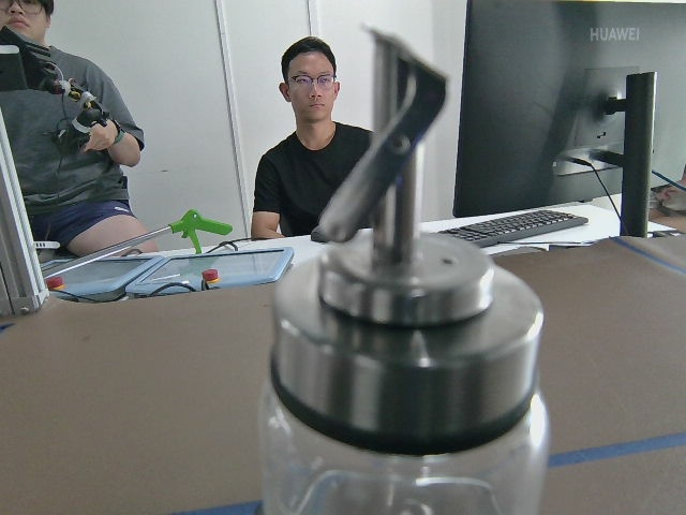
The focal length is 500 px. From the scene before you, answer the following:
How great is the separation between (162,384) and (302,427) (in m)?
0.279

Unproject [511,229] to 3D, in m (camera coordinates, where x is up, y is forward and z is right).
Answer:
(0.063, 1.161, 0.392)

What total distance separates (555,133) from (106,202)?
4.421ft

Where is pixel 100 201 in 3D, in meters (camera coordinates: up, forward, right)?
(0.174, 1.580, -0.778)

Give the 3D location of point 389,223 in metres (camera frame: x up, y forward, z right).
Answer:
(0.012, 0.192, 0.018)

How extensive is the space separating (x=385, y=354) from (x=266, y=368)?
290 mm

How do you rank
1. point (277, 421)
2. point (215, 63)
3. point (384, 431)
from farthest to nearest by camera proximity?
1. point (215, 63)
2. point (277, 421)
3. point (384, 431)

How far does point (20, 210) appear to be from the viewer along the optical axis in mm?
592

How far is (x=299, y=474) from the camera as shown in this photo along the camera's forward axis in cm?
20.1

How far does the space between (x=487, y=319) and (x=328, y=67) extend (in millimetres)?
1561

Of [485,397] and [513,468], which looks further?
[513,468]

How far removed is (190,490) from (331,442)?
0.162 meters

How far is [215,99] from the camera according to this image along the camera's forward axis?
239.2cm

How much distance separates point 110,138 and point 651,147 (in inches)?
54.78

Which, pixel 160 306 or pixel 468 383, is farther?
pixel 160 306

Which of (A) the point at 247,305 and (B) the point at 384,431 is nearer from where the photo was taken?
(B) the point at 384,431

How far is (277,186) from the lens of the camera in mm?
1693

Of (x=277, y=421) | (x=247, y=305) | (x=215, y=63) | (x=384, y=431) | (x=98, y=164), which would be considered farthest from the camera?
(x=215, y=63)

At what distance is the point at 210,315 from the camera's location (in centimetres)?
57.4

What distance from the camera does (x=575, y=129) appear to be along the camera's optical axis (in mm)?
806

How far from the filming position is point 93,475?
321mm

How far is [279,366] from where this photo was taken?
0.196 metres

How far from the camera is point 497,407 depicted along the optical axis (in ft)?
0.627
